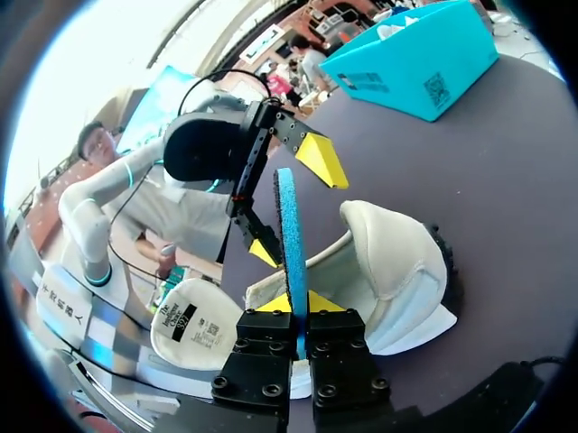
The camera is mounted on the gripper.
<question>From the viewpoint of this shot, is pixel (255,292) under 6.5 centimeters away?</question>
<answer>no</answer>
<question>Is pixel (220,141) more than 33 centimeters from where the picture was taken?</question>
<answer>no</answer>
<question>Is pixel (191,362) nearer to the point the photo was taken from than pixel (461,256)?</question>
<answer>yes</answer>
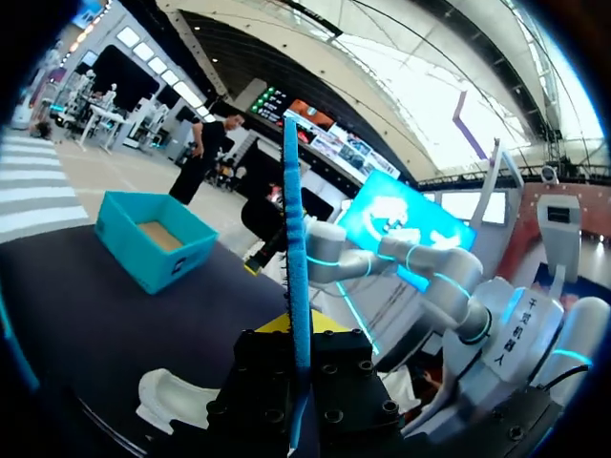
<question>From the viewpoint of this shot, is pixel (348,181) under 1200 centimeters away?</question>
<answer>yes</answer>
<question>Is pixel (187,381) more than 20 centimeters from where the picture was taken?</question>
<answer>yes</answer>
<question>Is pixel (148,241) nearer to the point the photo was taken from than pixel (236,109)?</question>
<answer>yes</answer>
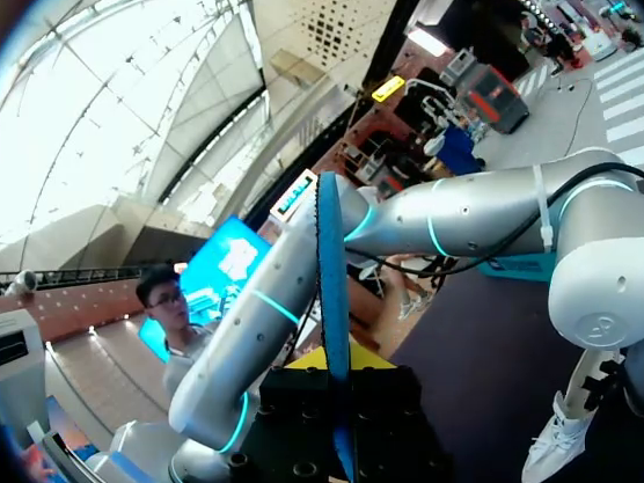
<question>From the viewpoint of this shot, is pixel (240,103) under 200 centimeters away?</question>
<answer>no</answer>
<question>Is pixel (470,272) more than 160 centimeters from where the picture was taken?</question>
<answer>no</answer>
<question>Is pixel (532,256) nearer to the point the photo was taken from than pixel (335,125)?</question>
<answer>yes</answer>
